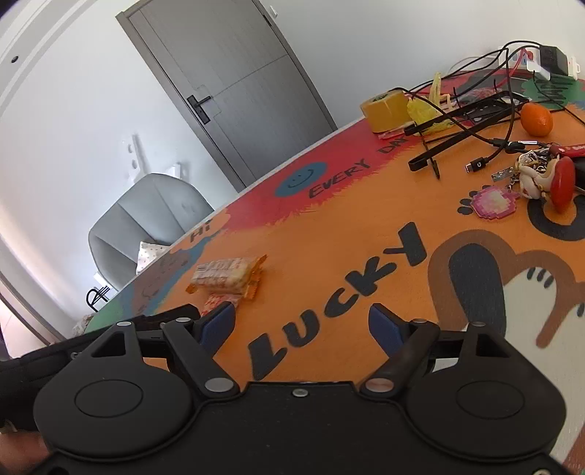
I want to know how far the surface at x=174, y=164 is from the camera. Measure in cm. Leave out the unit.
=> 172.8
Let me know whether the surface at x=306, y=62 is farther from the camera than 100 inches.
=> no
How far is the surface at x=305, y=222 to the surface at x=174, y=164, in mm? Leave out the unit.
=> 1743
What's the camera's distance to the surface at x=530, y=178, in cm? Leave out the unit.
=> 15.1
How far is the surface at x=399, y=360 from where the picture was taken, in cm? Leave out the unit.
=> 6.7
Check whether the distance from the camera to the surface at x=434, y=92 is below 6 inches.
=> no
